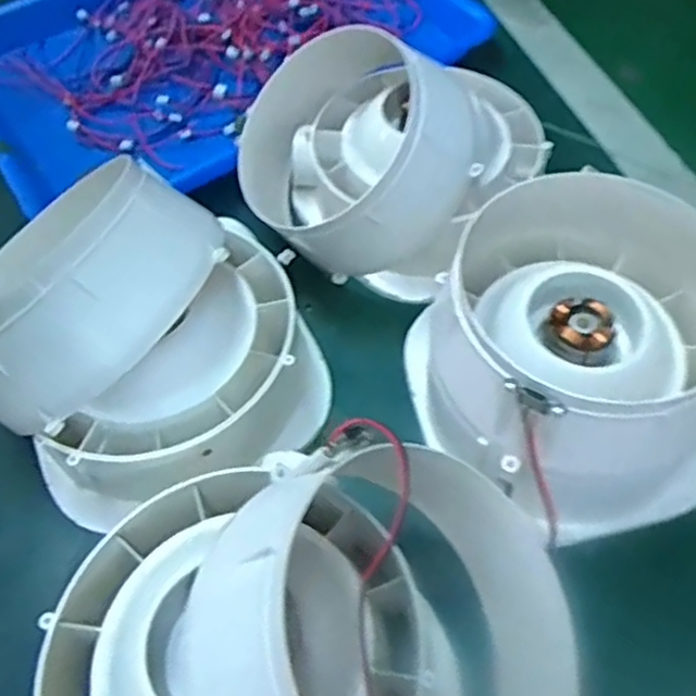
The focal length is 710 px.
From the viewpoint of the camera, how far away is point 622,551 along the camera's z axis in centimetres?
33.6

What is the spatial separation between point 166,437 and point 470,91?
0.227 metres

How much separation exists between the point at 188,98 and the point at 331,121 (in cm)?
12.7

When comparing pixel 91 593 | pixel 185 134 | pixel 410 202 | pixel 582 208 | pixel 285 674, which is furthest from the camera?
pixel 185 134

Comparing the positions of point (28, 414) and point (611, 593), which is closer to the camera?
point (28, 414)

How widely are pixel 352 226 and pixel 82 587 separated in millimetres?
186

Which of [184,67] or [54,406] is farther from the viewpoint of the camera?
[184,67]

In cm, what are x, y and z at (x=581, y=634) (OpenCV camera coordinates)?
(10.7, 12.9, 33.3)

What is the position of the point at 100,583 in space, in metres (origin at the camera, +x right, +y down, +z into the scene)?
(-0.090, 0.084, 0.274)

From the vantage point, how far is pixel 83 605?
27.0cm

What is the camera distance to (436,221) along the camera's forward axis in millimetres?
355

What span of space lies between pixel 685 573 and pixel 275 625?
0.218 m

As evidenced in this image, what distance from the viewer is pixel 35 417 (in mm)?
294

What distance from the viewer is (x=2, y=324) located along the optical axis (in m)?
0.270

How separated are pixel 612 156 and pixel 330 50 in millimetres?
194

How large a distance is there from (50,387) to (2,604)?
0.102 meters

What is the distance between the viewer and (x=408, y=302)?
38.4 centimetres

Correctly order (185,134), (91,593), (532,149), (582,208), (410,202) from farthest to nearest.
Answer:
(185,134) > (532,149) > (410,202) > (582,208) > (91,593)

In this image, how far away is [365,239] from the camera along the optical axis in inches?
13.56

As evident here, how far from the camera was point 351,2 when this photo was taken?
52.6cm

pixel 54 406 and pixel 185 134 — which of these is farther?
pixel 185 134

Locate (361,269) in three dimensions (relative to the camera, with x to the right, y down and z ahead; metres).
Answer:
(0.007, -0.042, 0.364)

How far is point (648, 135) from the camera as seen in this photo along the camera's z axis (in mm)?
444
